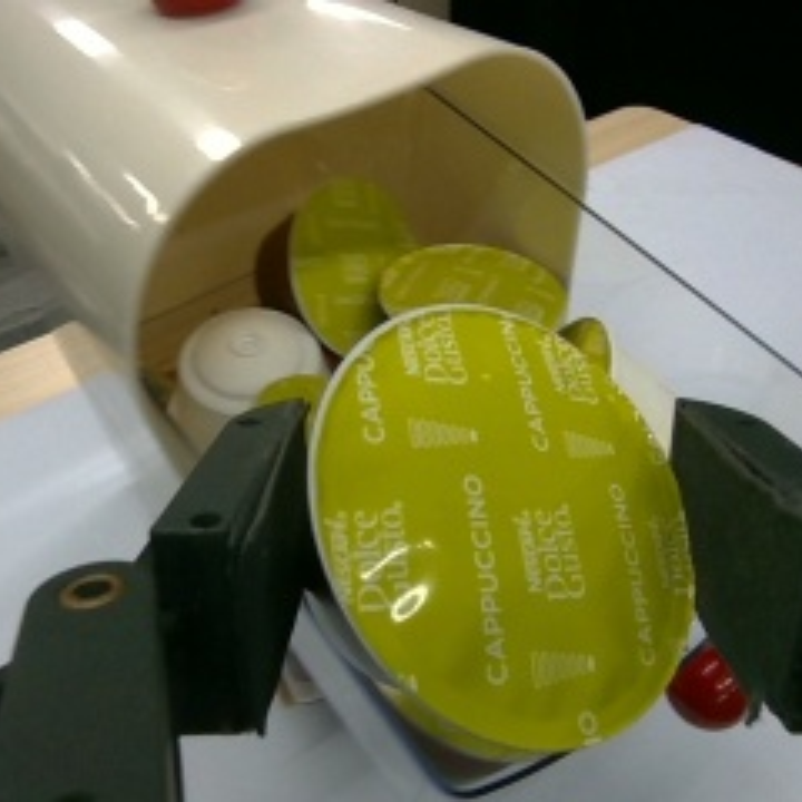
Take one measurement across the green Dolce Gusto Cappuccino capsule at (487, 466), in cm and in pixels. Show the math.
Real size ≈ 6.7 cm
Edges: (456, 309), (545, 754)
Size in the image = √((545 − 456)² + (754 − 309)²) = 454 px
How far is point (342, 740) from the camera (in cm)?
25.8
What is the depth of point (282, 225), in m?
0.21
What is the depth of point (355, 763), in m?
0.25
